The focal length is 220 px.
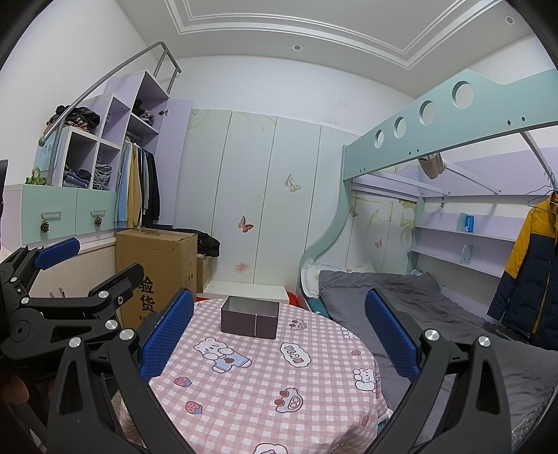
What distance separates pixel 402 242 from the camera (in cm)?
185.8

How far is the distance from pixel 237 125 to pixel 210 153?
13.08 inches

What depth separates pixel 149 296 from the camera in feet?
3.314

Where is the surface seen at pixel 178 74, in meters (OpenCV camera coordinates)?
(-0.985, -1.508, 1.562)

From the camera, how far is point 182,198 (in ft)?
5.448

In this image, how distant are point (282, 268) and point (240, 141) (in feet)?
3.672

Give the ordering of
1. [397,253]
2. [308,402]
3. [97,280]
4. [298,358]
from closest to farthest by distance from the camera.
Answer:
1. [308,402]
2. [298,358]
3. [97,280]
4. [397,253]

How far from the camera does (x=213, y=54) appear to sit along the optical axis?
157.4 centimetres

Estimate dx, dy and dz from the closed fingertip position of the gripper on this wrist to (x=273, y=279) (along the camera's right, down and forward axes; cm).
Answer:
(-4.4, 39.7, 166.1)

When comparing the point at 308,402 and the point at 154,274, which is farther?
the point at 154,274

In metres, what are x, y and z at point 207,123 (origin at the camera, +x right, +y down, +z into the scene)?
(-0.609, -0.893, 1.632)

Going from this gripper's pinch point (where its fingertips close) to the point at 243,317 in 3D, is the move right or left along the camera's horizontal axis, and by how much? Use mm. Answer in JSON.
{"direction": "left", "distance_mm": 86}

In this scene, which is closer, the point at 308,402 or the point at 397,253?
the point at 308,402

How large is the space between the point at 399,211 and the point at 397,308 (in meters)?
1.059

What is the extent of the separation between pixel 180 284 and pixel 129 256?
0.339m

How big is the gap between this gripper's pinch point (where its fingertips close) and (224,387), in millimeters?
312

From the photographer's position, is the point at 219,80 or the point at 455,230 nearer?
the point at 455,230

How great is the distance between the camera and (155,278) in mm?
1004

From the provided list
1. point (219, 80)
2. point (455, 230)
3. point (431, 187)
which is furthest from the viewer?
point (219, 80)

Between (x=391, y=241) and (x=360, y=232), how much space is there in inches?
14.08

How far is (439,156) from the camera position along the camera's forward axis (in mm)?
777

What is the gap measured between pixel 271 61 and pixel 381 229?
192.4 cm

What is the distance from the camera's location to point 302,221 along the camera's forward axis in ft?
5.813

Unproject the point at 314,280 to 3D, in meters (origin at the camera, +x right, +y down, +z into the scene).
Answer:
(0.279, 0.405, 1.612)

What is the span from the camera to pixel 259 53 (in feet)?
5.266

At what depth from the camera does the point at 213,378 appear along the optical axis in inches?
12.41

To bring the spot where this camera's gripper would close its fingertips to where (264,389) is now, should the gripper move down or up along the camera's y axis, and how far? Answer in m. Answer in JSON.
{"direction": "down", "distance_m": 0.253}
